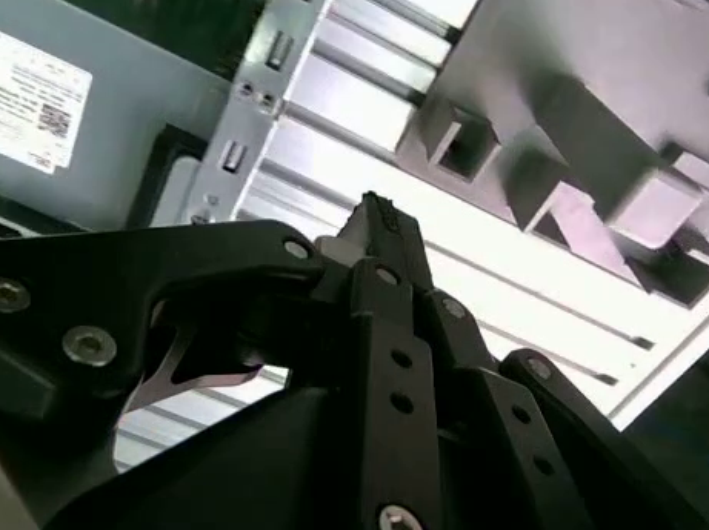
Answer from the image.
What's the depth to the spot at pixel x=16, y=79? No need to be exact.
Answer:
About 20 centimeters.
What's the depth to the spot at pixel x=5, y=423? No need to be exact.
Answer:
About 7 centimeters.
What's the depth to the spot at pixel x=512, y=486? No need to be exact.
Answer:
About 8 centimeters.
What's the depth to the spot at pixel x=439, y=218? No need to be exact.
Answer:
About 40 centimeters.
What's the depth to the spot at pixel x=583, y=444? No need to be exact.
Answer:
About 11 centimeters.
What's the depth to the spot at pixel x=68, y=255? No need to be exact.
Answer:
About 9 centimeters.
